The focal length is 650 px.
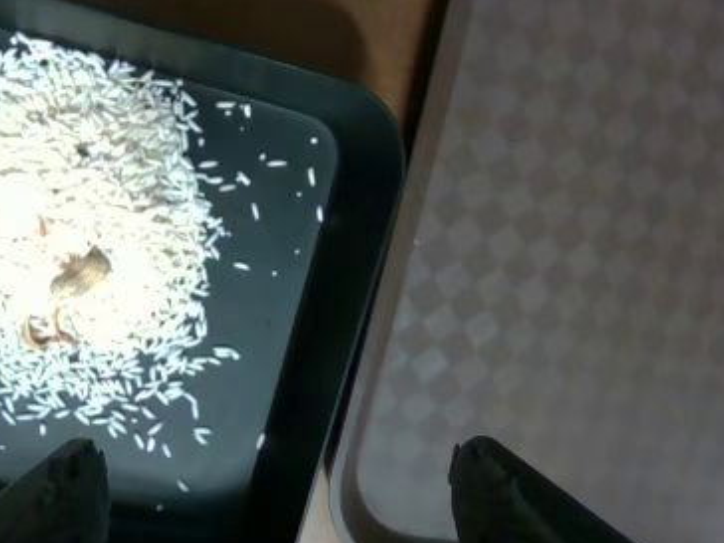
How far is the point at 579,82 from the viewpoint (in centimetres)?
25.6

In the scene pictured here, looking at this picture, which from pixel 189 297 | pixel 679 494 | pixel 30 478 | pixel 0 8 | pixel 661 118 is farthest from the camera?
pixel 679 494

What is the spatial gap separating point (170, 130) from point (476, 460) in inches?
6.39

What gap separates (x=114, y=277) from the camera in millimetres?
211

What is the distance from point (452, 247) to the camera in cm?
25.4

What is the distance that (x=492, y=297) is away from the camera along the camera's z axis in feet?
0.867

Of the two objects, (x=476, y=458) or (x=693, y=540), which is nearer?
(x=476, y=458)

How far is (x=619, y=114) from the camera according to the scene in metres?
0.264

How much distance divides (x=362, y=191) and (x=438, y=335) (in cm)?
7.1

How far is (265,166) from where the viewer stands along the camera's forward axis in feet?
0.741

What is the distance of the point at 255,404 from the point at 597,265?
0.148m

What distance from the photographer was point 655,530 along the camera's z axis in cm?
31.6

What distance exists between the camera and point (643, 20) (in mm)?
259

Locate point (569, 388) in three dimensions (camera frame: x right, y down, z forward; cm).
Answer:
(8.5, 4.8, 28.5)

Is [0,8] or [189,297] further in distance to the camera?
[189,297]

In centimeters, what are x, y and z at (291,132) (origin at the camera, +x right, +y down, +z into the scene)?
(-2.6, -4.9, 22.6)

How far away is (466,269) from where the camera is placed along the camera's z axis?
0.258 metres

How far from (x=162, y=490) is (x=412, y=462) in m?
0.100

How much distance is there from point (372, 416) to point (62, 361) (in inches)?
4.70

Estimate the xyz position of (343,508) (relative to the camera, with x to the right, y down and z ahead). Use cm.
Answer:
(-0.8, 9.3, 25.9)

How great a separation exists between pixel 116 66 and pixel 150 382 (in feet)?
0.368

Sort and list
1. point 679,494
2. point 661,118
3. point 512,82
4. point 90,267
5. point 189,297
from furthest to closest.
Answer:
point 679,494
point 661,118
point 512,82
point 189,297
point 90,267

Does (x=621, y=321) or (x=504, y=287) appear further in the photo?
(x=621, y=321)
